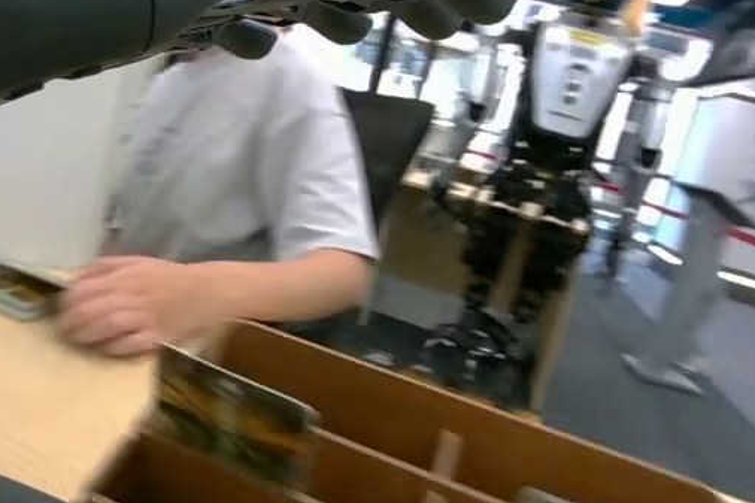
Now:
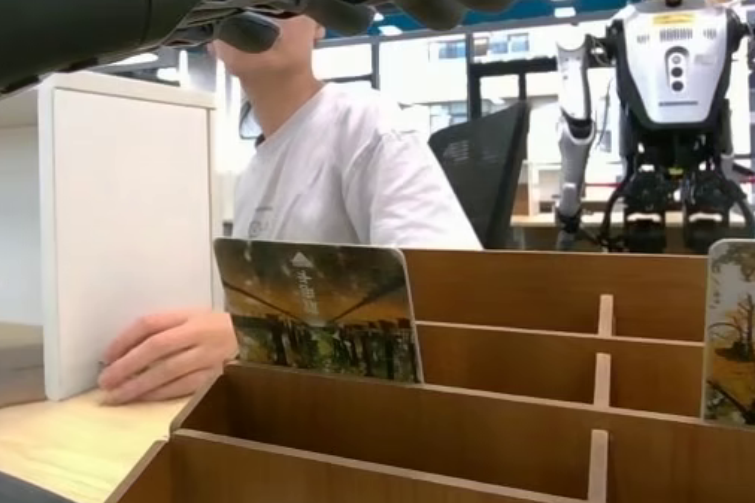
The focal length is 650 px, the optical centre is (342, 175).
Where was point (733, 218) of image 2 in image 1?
[577, 226]
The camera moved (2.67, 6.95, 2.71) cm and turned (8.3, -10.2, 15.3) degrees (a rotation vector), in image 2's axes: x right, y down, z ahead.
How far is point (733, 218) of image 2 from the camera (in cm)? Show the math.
Match in image 1: (577, 226)
Lens distortion: small
Without the rotation = (577, 226) rotated by (-8.3, 10.2, -15.3) degrees = (742, 243)
Parallax in y = 243 - 218 = 25 px
Pixels from centre = 243 - 175 = 68 px
Depth = (focal length × move down - pixels from centre × move ahead) / parallax = (650 × 6.95 - 68 × 2.71) / 25 = (4517.5 - 184.28) / 25 = 4333.22 / 25 = 173.3 cm
